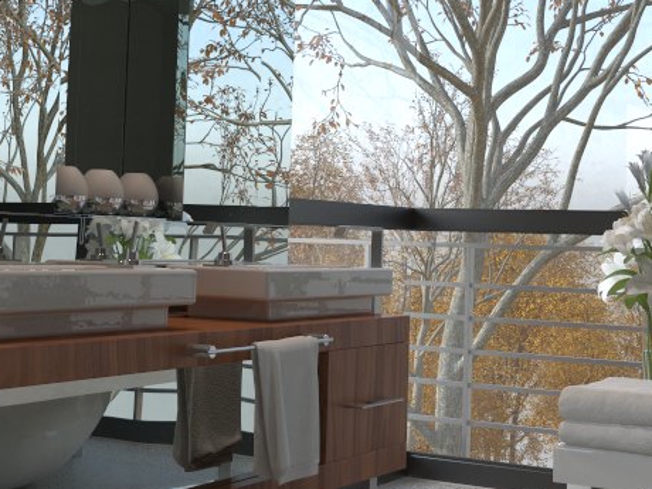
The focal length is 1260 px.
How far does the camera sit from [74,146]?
3.66 meters

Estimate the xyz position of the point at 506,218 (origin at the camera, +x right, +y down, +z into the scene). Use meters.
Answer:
(0.71, -0.10, 4.93)

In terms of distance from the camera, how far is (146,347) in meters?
2.90

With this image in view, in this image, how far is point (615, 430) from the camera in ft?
8.96

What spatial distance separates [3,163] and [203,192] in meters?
0.84

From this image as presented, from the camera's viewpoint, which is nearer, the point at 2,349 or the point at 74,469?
the point at 2,349

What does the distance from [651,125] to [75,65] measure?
396 centimetres

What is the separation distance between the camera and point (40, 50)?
126 inches

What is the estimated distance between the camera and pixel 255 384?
3179 mm

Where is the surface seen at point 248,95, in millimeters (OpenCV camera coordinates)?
(-248, -479, 4015)

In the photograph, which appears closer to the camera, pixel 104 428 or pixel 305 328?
pixel 104 428

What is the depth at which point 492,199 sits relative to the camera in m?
18.5

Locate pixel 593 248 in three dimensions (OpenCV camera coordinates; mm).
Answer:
(1826, 26, 8621)

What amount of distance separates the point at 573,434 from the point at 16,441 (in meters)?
1.19

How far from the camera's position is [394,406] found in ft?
13.0

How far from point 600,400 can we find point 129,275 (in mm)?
1095

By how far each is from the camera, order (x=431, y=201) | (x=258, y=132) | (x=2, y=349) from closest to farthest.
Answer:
(x=2, y=349) < (x=258, y=132) < (x=431, y=201)

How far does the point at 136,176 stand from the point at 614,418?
63.2 inches

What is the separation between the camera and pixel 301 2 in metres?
6.53

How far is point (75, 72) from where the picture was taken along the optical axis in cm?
366

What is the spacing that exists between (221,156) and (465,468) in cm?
182

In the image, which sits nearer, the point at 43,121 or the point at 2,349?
the point at 2,349

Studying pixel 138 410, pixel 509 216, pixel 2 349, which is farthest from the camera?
pixel 509 216
